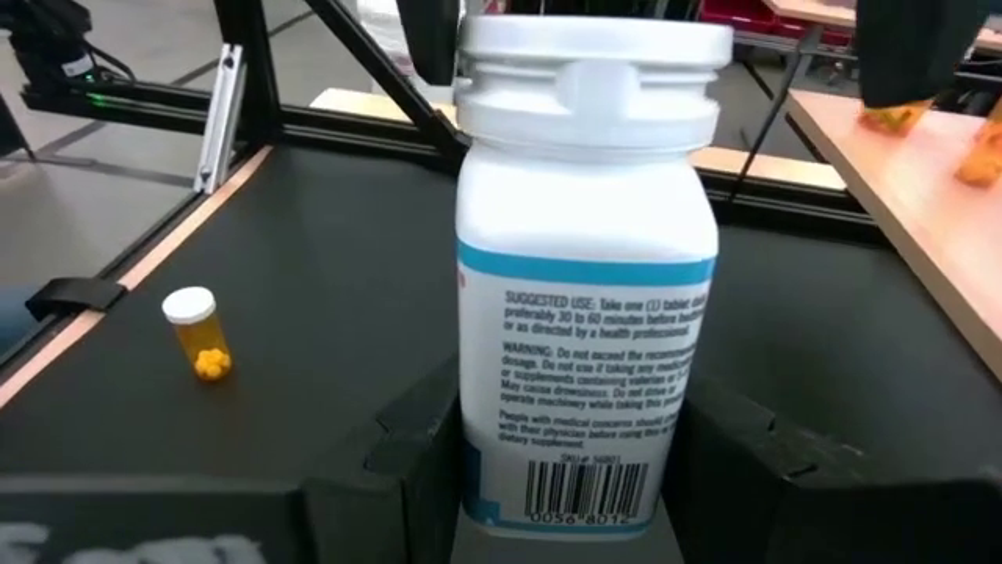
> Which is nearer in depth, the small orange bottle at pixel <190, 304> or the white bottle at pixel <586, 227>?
The white bottle
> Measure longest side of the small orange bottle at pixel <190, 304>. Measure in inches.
2.5 inches
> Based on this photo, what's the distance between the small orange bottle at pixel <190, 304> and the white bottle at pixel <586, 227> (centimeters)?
30.6 centimeters
